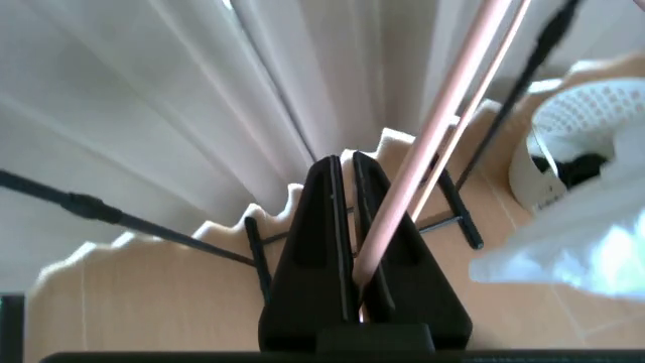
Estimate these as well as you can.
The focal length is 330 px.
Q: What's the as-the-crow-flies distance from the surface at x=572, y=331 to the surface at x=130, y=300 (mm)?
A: 1553 mm
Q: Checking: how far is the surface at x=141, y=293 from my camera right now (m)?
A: 1.305 m
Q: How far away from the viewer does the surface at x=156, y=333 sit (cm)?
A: 123.3 cm
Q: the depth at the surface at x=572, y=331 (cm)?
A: 98.7 cm
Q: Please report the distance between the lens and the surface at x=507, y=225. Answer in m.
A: 1.100 m
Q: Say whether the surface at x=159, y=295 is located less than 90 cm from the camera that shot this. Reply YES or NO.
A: NO
